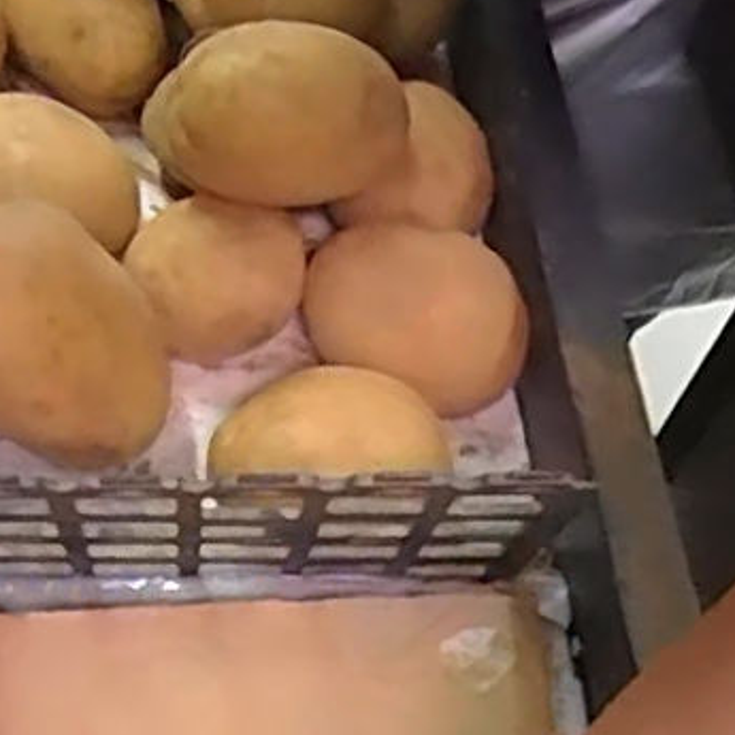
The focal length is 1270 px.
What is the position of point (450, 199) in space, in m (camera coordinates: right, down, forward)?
(0.032, -0.065, 0.498)

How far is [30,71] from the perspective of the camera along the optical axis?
519mm

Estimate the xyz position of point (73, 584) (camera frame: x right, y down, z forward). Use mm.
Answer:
(-103, 76, 434)

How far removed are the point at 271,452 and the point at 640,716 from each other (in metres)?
0.176

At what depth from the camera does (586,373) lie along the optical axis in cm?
43.7

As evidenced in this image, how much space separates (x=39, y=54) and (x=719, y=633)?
371mm

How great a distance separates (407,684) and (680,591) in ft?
0.308

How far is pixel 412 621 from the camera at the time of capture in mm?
426

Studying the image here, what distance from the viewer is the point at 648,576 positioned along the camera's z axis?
40.9cm

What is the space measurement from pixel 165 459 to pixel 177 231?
3.44 inches

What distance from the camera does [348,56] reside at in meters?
0.454

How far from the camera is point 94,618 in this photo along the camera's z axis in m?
0.417

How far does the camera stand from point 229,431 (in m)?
0.433

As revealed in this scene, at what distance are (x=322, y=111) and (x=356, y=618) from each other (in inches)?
6.89

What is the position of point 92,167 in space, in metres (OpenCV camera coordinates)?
(-0.101, -0.073, 0.466)

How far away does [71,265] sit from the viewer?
411 millimetres

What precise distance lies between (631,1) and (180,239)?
0.279m

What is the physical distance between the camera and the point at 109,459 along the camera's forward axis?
17.61 inches
